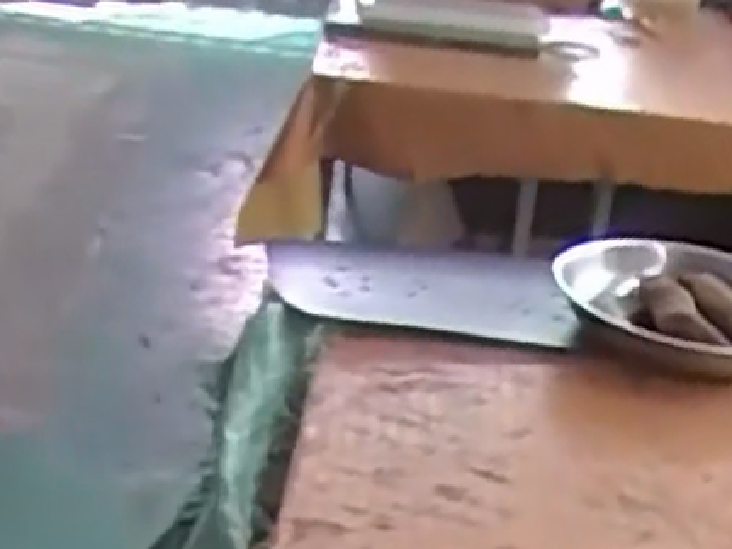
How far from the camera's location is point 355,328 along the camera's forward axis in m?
0.916

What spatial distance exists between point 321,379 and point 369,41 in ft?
3.208

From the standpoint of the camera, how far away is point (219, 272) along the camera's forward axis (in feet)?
9.035

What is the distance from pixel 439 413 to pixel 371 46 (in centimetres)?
100.6

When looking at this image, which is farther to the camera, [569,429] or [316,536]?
[569,429]

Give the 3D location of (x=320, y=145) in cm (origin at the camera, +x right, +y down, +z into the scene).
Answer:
(-5.6, -15.9, 161.6)

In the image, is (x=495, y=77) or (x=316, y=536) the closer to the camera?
(x=316, y=536)

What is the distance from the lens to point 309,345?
899 millimetres

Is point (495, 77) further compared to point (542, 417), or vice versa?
point (495, 77)

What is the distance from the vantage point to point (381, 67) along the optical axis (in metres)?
1.753

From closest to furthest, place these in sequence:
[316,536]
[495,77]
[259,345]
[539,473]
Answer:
[316,536]
[539,473]
[259,345]
[495,77]

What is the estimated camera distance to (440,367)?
0.898m

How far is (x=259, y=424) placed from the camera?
0.830 meters

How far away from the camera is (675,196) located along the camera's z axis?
1624 millimetres

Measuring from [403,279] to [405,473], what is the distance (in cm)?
27.0

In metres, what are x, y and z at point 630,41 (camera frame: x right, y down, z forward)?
(0.404, -0.355, 1.967)

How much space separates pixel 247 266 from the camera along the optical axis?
8.906 feet

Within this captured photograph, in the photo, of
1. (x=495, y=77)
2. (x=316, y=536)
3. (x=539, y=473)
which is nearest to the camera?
(x=316, y=536)

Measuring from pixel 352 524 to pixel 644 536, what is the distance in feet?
0.536

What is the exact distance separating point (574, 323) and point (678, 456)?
18.6 centimetres

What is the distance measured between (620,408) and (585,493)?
0.397 feet

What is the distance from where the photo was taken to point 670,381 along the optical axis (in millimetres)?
893

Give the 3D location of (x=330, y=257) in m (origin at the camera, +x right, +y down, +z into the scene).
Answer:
(-0.028, -0.013, 1.034)
